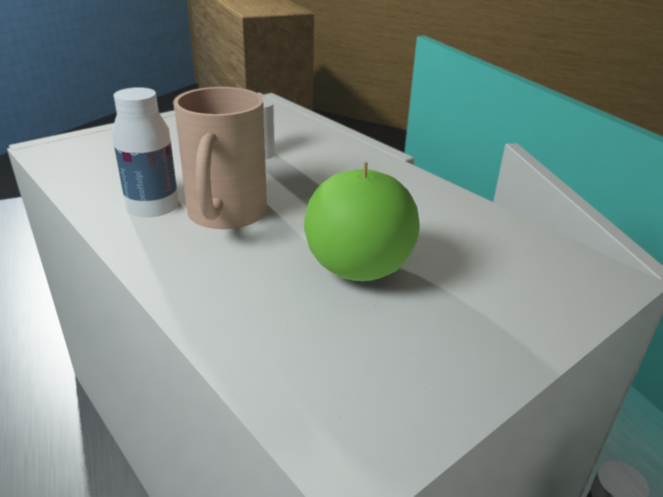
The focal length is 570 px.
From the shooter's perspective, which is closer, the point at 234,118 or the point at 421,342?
the point at 421,342

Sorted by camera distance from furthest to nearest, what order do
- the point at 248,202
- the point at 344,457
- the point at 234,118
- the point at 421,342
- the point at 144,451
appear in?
the point at 144,451 > the point at 248,202 > the point at 234,118 > the point at 421,342 > the point at 344,457

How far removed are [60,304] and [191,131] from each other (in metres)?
0.335

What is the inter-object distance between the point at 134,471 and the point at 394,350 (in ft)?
1.360

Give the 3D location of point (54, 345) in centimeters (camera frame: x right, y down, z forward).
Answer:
(-37.9, 13.2, 77.9)

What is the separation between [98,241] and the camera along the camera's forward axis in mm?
430

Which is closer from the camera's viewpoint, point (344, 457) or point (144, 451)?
point (344, 457)

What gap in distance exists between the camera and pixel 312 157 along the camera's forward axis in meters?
0.571

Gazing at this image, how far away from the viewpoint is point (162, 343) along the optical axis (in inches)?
14.14

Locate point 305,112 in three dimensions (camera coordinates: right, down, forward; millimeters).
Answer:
(-31, -163, 683)

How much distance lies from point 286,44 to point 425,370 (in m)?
1.880

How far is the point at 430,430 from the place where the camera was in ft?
0.952

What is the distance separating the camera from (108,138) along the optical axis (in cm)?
59.6

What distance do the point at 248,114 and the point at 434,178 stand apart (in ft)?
0.676

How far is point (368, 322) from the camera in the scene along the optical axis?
36.0cm

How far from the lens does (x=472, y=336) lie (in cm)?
35.2

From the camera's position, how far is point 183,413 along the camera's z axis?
1.231 ft
